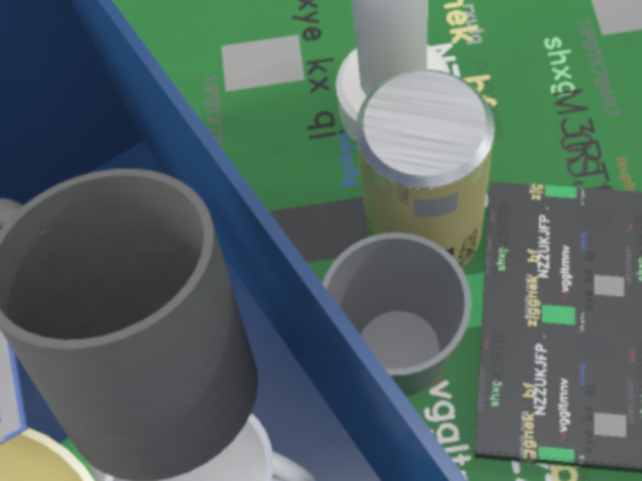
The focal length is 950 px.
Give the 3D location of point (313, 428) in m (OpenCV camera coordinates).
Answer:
(-0.004, 0.100, 0.508)

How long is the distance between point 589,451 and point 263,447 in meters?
0.185

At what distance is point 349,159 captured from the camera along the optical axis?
1.899 ft

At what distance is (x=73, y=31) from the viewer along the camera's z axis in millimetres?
489

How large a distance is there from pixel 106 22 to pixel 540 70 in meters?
0.307

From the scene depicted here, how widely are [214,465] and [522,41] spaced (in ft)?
1.104

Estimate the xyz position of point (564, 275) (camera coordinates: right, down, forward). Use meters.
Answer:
(0.135, 0.019, 0.520)

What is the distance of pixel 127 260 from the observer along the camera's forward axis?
349 mm

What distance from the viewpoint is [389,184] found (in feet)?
1.447

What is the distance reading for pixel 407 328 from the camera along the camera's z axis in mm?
525

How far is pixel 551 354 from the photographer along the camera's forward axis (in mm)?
502

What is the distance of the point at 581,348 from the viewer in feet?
1.645

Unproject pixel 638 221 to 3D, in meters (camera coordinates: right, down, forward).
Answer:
(0.180, -0.011, 0.529)

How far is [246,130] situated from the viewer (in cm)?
59.5

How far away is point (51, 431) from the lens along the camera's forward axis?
522 mm
